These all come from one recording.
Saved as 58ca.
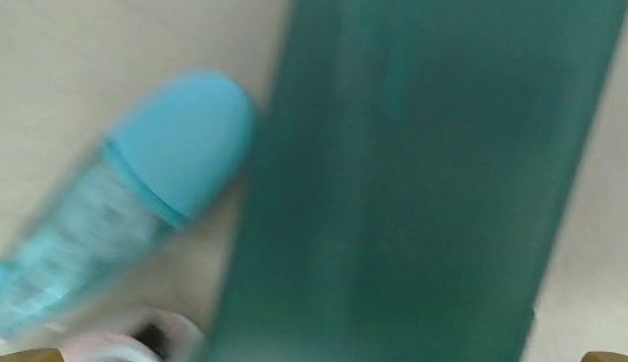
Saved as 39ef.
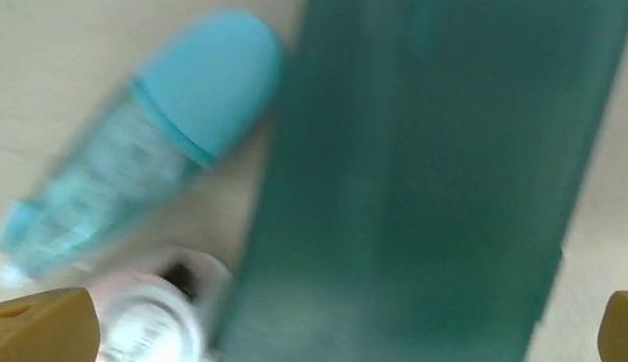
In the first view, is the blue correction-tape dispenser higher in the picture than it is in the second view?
no
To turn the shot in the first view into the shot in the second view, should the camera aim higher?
no
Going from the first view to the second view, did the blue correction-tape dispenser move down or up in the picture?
up
